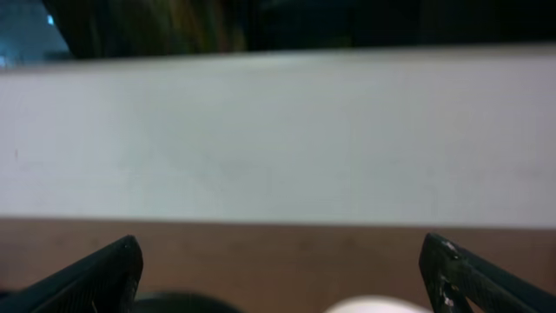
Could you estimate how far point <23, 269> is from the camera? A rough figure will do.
49 centimeters.
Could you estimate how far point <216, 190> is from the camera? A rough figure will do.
65 centimeters.
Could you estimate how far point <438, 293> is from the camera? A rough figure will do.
9 centimeters.
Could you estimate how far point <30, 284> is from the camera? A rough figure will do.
45 centimeters.
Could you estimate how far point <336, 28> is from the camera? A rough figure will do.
56 centimeters.
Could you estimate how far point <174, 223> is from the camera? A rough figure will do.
63 centimeters.
